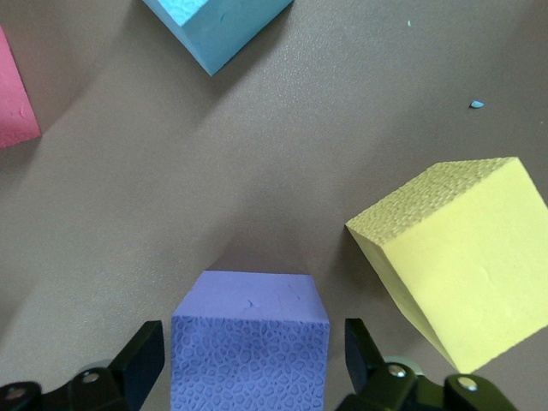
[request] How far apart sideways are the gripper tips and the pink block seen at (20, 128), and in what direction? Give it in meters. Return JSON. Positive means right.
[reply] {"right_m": -0.115}
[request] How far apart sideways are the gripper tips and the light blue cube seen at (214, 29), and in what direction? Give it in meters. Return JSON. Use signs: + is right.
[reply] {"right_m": -0.014}
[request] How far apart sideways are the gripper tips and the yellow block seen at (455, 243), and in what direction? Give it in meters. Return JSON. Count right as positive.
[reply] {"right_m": 0.076}
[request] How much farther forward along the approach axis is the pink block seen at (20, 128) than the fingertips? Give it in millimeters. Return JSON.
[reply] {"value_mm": 10}
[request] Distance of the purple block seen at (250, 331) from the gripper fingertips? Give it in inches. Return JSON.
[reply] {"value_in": 1.6}
